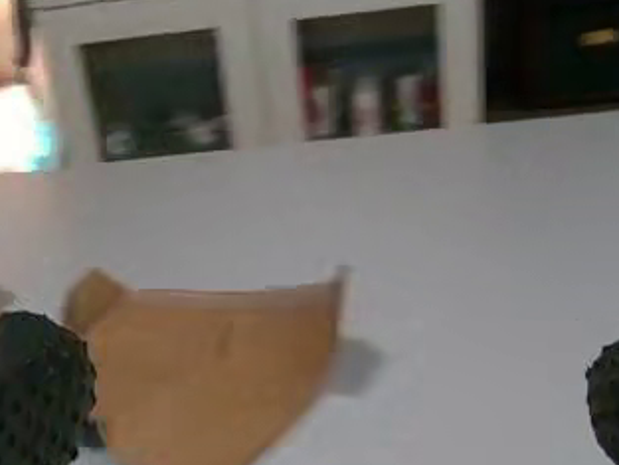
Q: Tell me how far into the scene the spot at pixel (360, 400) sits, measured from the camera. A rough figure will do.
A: Somewhere near 340mm.
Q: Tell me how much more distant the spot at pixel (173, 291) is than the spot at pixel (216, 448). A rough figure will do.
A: Approximately 138mm.
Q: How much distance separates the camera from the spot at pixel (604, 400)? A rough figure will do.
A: Somewhere near 103mm.
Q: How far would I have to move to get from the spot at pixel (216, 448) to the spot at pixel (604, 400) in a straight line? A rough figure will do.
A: It comes to 228mm.
